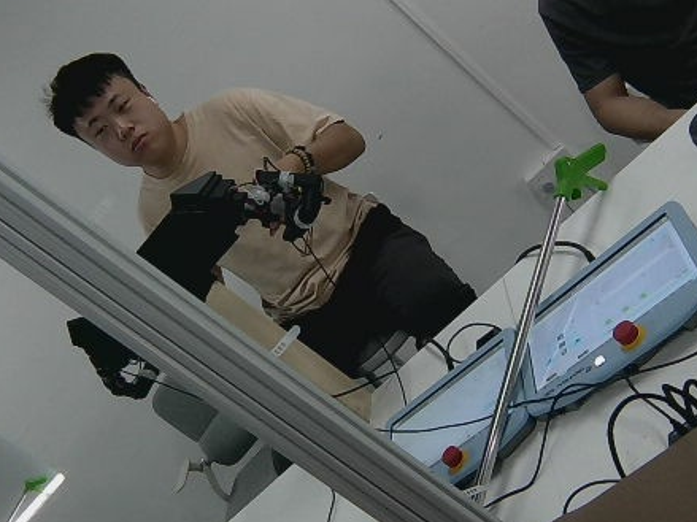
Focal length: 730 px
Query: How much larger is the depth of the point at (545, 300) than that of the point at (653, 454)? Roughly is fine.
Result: 311 millimetres
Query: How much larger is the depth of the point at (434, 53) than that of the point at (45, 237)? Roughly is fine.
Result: 1796 millimetres
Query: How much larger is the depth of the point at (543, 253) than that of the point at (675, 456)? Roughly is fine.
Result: 484 millimetres
